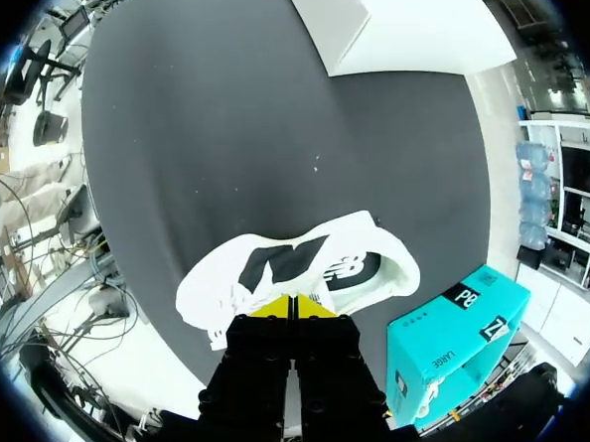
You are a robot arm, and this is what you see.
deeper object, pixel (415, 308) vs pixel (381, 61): Pixel (415, 308)
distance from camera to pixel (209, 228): 10 in
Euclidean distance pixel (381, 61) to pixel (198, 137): 10 in
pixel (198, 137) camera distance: 9 in
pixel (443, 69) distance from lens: 8 in
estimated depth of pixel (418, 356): 9 in
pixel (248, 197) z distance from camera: 10 in
